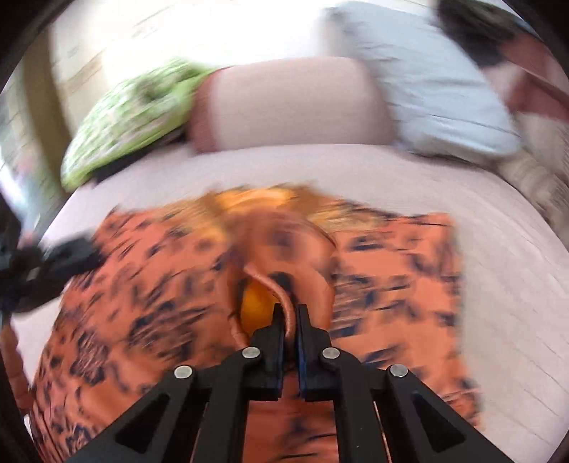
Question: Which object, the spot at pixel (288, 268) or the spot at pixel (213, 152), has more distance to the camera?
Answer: The spot at pixel (213, 152)

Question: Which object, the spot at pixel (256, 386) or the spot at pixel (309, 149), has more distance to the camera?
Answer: The spot at pixel (309, 149)

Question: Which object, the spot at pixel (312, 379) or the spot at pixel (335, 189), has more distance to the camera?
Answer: The spot at pixel (335, 189)

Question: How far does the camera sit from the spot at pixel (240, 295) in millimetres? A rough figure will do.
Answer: Roughly 114 millimetres

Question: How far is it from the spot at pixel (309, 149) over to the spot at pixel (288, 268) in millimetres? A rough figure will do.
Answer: Roughly 354 millimetres

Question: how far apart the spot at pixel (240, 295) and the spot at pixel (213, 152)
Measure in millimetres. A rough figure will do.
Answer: Roughly 470 millimetres

